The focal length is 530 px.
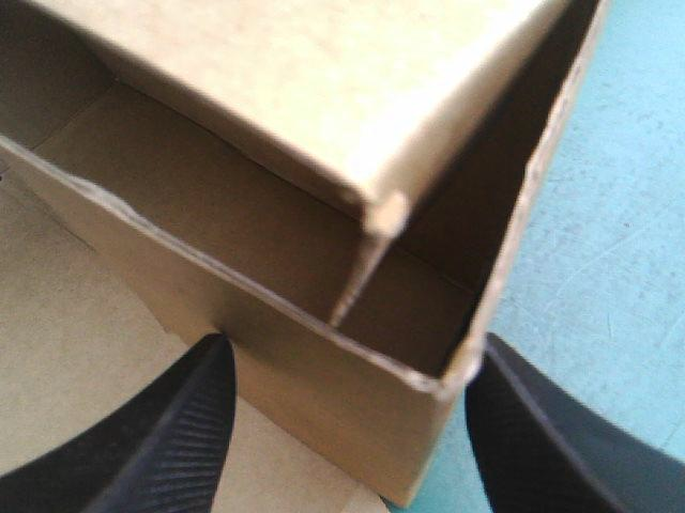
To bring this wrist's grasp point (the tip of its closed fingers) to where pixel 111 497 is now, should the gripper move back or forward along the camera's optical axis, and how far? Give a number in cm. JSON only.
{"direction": "back", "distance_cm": 6.0}

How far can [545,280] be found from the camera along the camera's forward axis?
26.2 centimetres

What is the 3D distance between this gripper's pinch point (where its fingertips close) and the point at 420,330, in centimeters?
12.9

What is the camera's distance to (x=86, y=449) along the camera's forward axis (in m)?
0.074

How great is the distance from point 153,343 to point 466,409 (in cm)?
18.5

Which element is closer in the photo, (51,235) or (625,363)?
(625,363)

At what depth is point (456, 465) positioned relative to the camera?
22.6cm

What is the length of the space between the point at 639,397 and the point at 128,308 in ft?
0.799

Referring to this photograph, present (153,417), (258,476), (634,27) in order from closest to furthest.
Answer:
(153,417)
(258,476)
(634,27)

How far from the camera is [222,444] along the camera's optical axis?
0.365 ft

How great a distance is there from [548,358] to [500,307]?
31 millimetres

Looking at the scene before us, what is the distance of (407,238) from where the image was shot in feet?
0.827

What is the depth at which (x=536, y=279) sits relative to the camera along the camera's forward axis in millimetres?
263

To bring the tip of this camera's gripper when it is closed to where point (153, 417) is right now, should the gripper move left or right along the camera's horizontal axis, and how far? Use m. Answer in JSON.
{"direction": "left", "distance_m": 0.031}

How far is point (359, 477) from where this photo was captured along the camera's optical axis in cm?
21.0

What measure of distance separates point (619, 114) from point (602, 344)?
0.139m

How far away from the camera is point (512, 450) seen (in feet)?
0.306

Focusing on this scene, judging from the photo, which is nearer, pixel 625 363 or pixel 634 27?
pixel 625 363

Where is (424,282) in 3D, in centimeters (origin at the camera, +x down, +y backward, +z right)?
(2.5, -25.6, 4.0)

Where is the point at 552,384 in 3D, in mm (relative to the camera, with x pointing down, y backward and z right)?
(27, -95, 38)

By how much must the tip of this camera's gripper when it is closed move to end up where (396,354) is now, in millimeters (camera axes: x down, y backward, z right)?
(24, -119, 24)

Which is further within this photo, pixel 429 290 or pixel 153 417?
pixel 429 290

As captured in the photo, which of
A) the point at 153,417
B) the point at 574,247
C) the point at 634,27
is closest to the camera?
the point at 153,417

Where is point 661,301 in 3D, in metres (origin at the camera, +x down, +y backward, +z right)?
(0.033, -0.252, 0.151)

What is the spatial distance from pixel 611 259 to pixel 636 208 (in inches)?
1.33

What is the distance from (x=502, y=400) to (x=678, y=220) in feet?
0.746

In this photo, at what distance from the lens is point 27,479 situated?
0.217 ft
